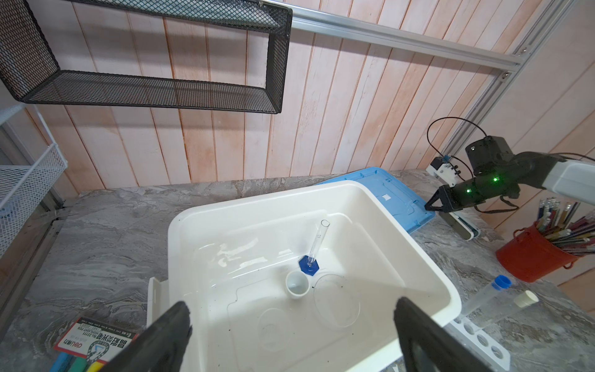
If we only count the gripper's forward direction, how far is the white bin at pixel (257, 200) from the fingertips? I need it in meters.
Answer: about 0.221 meters
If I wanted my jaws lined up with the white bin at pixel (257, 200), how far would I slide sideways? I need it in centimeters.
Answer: 4.9 centimeters to the left
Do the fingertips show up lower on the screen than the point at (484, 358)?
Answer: no
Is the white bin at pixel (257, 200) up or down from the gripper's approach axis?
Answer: down
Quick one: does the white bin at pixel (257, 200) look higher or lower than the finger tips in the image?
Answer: higher
